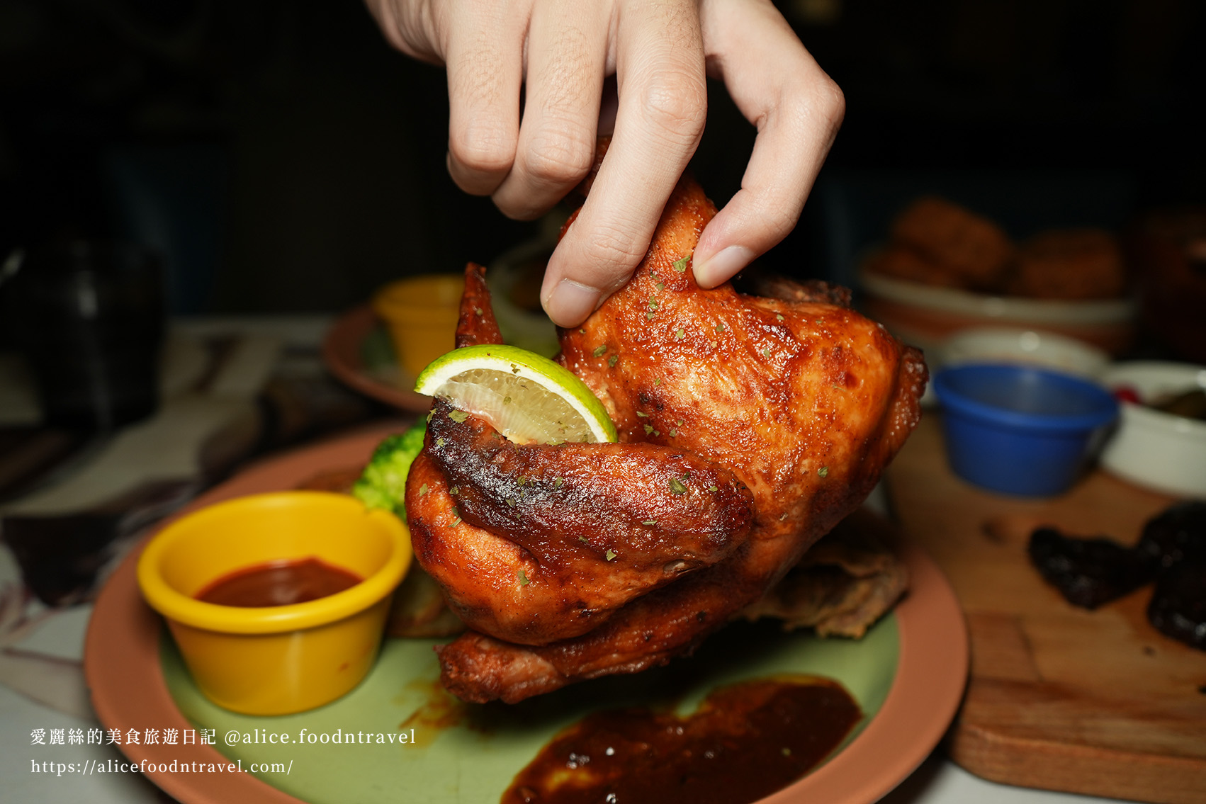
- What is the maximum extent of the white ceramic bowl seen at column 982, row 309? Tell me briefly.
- Roughly 13.3 centimeters at its longest.
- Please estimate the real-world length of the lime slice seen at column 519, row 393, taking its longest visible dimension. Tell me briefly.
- Approximately 4.7 centimeters.
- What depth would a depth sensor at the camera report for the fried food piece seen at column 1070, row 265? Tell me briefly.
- Around 54.6 centimeters.
